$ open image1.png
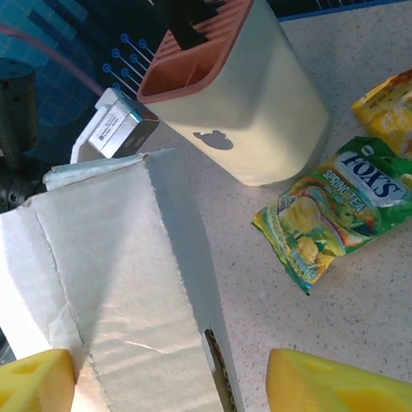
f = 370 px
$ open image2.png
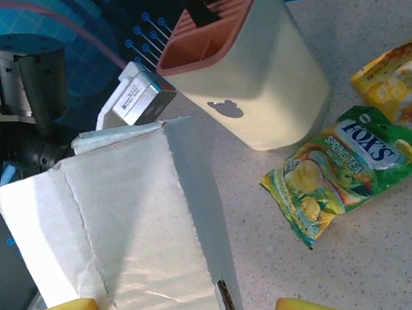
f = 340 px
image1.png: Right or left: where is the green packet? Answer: right
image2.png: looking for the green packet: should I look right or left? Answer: right
